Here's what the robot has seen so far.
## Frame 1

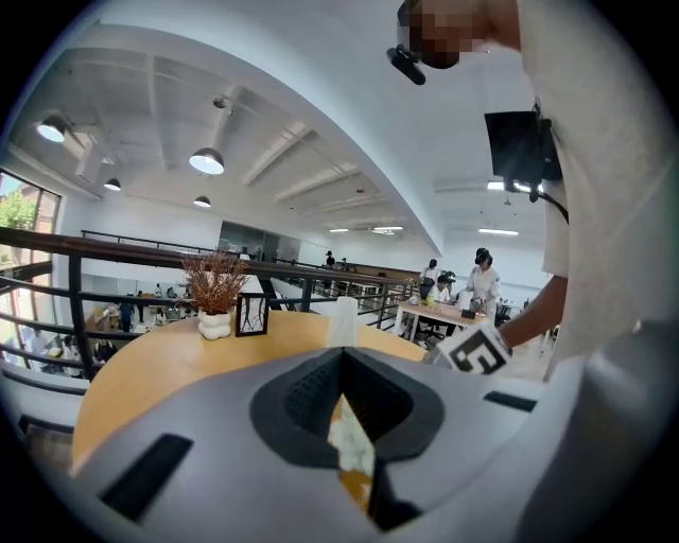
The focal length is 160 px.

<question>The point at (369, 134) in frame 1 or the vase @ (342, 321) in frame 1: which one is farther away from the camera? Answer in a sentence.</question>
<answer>The farther one is the point at (369, 134) in frame 1.</answer>
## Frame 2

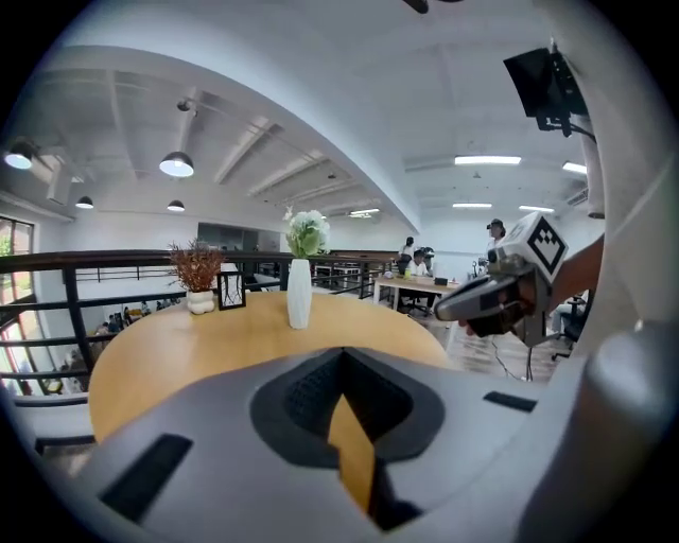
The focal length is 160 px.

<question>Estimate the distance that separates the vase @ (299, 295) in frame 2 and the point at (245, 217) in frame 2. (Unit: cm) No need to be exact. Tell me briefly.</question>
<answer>Approximately 611 centimetres.</answer>
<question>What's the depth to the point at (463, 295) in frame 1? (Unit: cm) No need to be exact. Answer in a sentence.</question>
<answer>It's about 158 centimetres away.</answer>
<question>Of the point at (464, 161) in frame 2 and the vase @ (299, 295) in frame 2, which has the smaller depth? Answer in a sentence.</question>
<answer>It looks like the vase @ (299, 295) in frame 2 is nearer.</answer>
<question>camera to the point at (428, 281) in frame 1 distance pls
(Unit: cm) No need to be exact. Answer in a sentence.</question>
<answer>I'd say 247 centimetres.</answer>
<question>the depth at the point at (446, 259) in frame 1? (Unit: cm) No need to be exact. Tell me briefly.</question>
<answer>About 464 centimetres.</answer>
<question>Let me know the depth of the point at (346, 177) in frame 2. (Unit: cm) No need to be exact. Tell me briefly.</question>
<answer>Around 398 centimetres.</answer>
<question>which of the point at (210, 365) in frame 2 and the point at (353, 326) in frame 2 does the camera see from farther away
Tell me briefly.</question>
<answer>The point at (353, 326) in frame 2.</answer>
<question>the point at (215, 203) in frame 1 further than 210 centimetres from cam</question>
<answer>yes</answer>
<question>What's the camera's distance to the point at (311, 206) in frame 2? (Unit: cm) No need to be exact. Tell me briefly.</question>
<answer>583 centimetres.</answer>
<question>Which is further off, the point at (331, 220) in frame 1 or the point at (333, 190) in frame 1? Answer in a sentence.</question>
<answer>It would be the point at (331, 220) in frame 1.</answer>
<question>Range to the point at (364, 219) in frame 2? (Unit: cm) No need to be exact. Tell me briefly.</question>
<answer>Roughly 574 centimetres.</answer>
